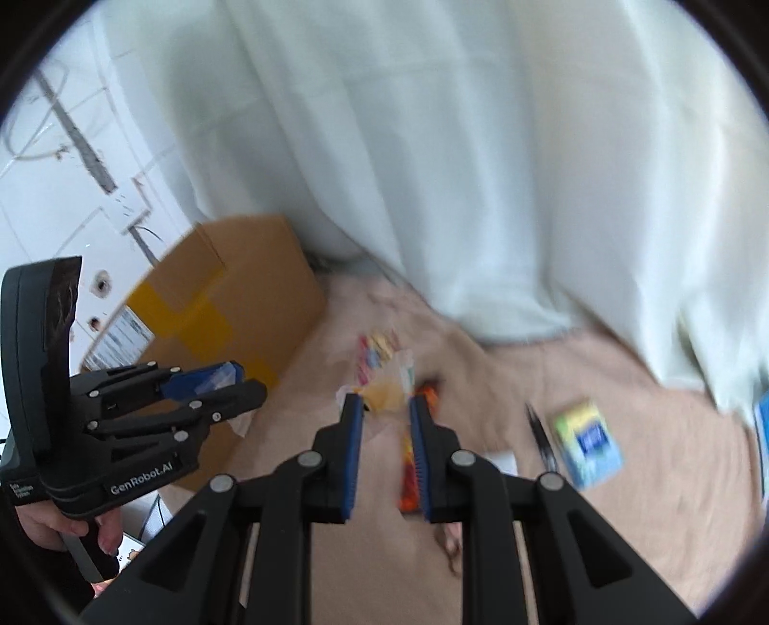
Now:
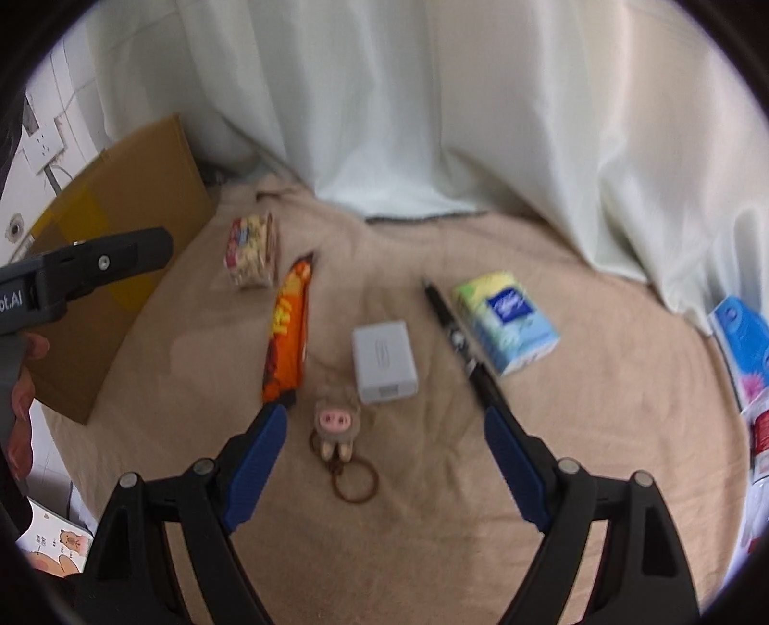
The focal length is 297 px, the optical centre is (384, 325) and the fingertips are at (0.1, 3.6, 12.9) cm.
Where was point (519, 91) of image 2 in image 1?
[622, 252]
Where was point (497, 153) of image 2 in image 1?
[597, 298]
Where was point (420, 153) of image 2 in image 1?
[527, 274]
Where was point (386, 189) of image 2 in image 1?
[495, 306]
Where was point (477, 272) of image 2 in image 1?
[570, 398]
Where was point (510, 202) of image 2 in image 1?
[600, 325]
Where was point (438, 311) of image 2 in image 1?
[538, 436]
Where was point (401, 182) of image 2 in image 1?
[508, 301]
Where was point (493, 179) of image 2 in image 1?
[588, 309]
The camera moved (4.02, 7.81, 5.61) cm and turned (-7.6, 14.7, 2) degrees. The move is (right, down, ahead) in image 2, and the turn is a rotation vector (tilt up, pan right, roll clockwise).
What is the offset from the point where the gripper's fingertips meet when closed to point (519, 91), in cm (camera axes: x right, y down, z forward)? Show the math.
Same point in image 1: (622, 252)
Lens distortion: too large to triangulate
Depth by eye ≈ 13.8 cm
Right of the camera ≈ 9.2 cm
Down from the camera ≈ -15.9 cm
From the fingertips = (right, down, depth) - fingertips = (9.2, -15.9, 13.8) - (0.1, 3.6, 12.9) = (9.1, -19.5, 0.9) cm
Would the fingertips close on that exact spot? no
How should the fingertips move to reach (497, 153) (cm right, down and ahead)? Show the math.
Same point in image 1: (597, 298)
Lens distortion: too large to triangulate
Depth by eye ≈ 19.5 cm
Right of the camera ≈ 9.0 cm
Down from the camera ≈ -13.7 cm
From the fingertips = (right, down, depth) - fingertips = (9.0, -13.7, 19.5) - (0.1, 3.6, 12.9) = (8.9, -17.3, 6.6) cm
Would the fingertips close on that exact spot? no
